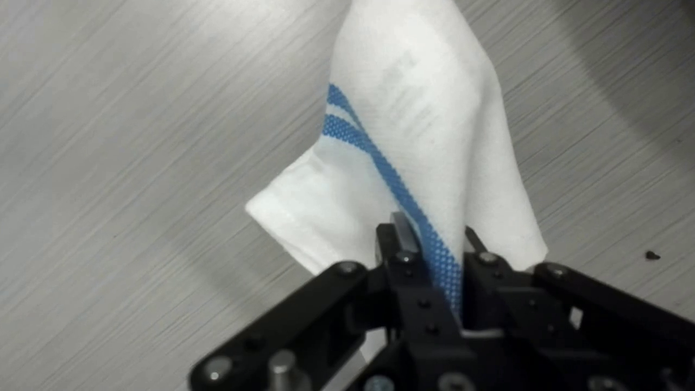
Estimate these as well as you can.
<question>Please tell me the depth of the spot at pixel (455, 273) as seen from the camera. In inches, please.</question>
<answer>approx. 5.5 in</answer>
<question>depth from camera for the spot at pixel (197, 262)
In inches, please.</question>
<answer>approx. 9.2 in</answer>
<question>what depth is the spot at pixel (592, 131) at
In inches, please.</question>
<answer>approx. 8.2 in</answer>
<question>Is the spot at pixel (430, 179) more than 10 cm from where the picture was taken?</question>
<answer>yes</answer>
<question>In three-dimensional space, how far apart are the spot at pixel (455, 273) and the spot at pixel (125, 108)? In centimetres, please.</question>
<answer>approx. 19.3 cm</answer>
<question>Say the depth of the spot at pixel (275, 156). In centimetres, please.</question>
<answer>approx. 21.9 cm</answer>
